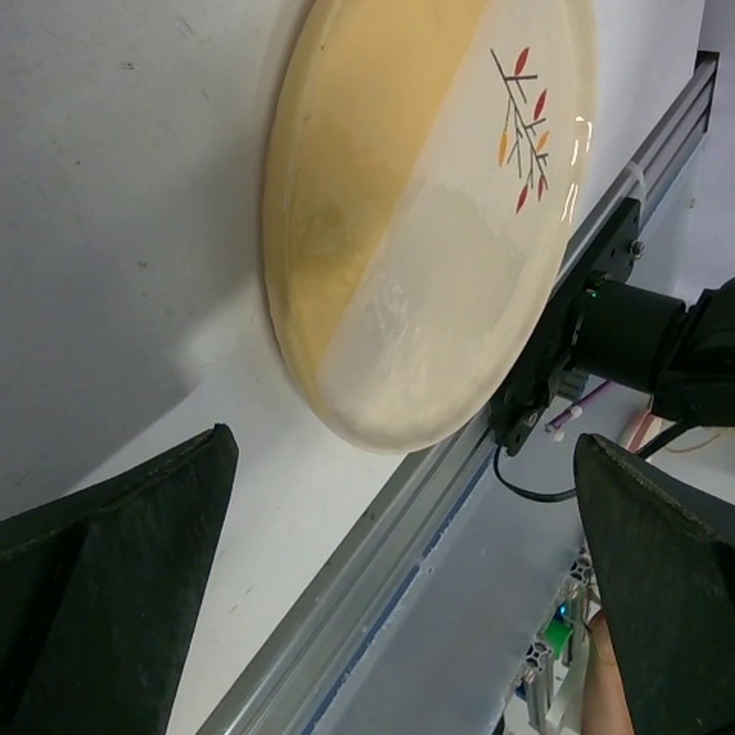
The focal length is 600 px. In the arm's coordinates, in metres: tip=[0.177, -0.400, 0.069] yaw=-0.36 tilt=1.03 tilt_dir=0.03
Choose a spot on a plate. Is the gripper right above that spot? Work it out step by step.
Plate: pixel (431, 141)
Spot straight below the gripper: (242, 373)
Error right in the picture ≈ 0.085 m
Error up in the picture ≈ 0.052 m
Picture right, in the arm's axes = (cos(yaw), sin(yaw)) = (cos(-0.36), sin(-0.36)) = (0.936, -0.352)
Picture up, in the arm's axes = (-sin(yaw), cos(yaw)) = (0.352, 0.936)
Move = error right * picture right + error up * picture up = 0.085 * (0.936, -0.352) + 0.052 * (0.352, 0.936) = (0.098, 0.019) m
New position = tip + move = (0.177, -0.400) + (0.098, 0.019) = (0.275, -0.381) m
Length of the move = sqrt(0.098^2 + 0.019^2) = 0.100 m
Lined up (within 0.02 m)? 0.100 >= 0.02, so no
